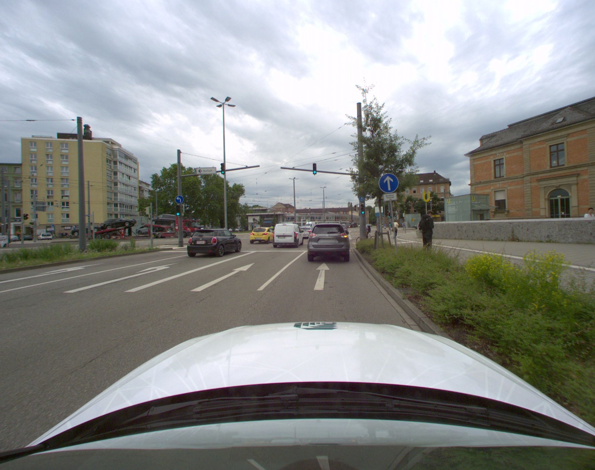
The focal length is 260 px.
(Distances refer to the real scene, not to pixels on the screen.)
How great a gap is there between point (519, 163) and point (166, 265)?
127 ft

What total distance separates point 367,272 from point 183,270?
6.35 m

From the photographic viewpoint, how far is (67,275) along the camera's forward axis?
28.6ft

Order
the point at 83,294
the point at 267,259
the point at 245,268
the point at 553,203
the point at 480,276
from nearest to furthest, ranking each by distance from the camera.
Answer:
1. the point at 480,276
2. the point at 83,294
3. the point at 245,268
4. the point at 267,259
5. the point at 553,203

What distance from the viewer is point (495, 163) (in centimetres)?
3259

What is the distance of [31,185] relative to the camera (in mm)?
62740

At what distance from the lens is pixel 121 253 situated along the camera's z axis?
46.6 feet

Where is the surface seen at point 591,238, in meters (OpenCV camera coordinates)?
(14.46, 0.18, 12.07)

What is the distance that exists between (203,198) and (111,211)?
71.9 feet

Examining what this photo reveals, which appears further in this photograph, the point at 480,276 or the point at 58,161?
the point at 58,161

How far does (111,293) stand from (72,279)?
9.16 feet

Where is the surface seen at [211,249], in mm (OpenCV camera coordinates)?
(-4023, 656, 12672)

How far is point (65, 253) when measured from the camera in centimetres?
1216

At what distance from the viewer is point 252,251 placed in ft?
54.5

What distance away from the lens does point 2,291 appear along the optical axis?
21.8ft

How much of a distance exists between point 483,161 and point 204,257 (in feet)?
124

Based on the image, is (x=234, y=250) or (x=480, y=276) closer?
(x=480, y=276)

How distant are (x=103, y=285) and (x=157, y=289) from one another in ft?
5.84

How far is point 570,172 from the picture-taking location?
25.2m

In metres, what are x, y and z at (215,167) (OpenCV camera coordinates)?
(-6.09, -4.99, 19.78)

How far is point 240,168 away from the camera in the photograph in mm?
19890

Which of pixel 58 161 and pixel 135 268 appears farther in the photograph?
pixel 58 161

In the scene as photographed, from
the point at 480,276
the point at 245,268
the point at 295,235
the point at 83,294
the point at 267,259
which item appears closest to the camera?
the point at 480,276
